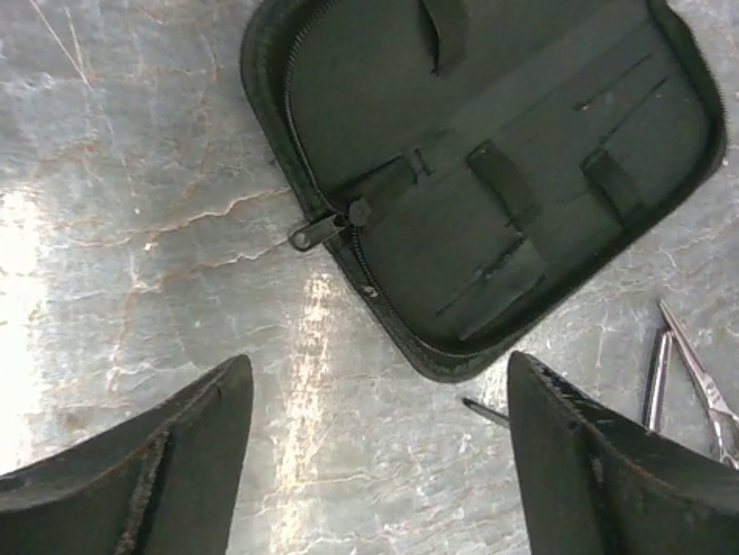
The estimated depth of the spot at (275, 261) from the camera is 26 centimetres.
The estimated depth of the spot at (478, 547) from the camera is 32 centimetres.
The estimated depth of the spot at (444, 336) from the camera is 28 centimetres.
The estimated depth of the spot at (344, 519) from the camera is 29 centimetres.
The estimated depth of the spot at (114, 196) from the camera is 24 centimetres.
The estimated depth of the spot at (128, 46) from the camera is 23 centimetres.
